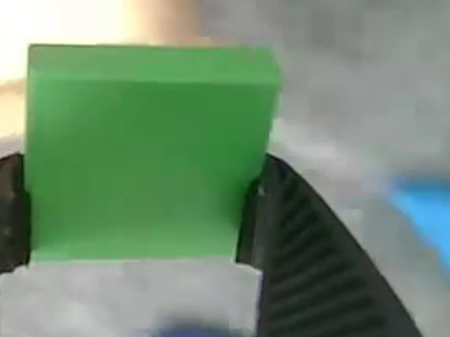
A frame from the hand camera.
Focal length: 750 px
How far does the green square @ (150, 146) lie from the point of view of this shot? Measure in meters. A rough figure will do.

Approximately 0.11 meters.

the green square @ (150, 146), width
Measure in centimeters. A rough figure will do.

Approximately 4 centimeters.

